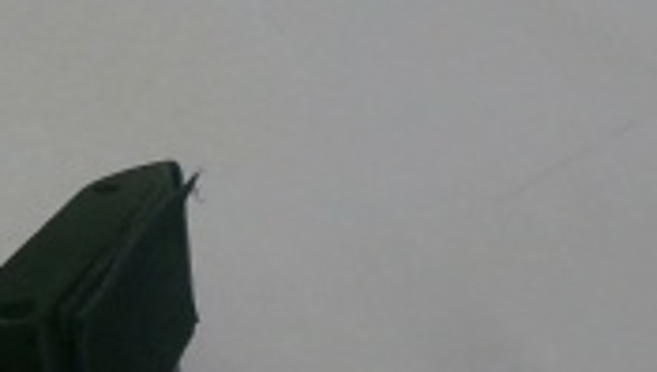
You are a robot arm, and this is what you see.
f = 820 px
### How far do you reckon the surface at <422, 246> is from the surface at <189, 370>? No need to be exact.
3 inches

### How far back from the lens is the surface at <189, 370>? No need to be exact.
7 inches

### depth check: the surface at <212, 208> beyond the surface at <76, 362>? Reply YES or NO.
YES

